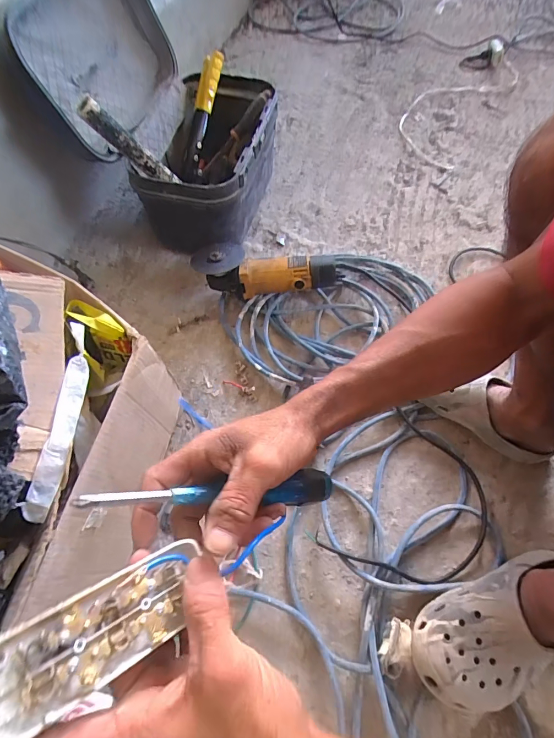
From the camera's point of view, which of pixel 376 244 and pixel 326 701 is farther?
pixel 376 244

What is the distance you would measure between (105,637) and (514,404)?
540 millimetres

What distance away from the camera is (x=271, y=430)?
263 millimetres

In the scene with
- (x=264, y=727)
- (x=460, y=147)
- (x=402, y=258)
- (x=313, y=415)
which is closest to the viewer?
(x=264, y=727)

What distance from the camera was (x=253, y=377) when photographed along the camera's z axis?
0.65 meters

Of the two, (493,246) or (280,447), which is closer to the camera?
(280,447)

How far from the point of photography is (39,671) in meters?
0.18

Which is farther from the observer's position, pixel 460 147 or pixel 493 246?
pixel 460 147

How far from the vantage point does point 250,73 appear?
0.90 metres

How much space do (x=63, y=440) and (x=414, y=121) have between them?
3.456 ft

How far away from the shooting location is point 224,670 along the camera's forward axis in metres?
0.18

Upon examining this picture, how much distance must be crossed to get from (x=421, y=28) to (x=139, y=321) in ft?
4.00

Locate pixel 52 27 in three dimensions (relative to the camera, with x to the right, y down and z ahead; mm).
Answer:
(-330, -504, 553)

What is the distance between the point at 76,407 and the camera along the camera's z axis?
379 millimetres

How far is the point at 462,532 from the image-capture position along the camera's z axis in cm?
53.4

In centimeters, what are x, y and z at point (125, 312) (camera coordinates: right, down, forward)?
(-28.2, -10.6, 69.9)

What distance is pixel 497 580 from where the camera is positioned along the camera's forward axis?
0.47 m

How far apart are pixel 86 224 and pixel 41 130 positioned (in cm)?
18.9

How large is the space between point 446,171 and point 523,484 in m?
0.70

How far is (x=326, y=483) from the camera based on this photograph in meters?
0.32

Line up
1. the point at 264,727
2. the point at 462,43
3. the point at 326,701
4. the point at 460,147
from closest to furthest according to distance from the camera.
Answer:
1. the point at 264,727
2. the point at 326,701
3. the point at 460,147
4. the point at 462,43

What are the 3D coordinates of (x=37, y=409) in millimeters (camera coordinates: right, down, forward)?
(-228, 39, 359)

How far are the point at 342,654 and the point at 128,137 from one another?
0.78m
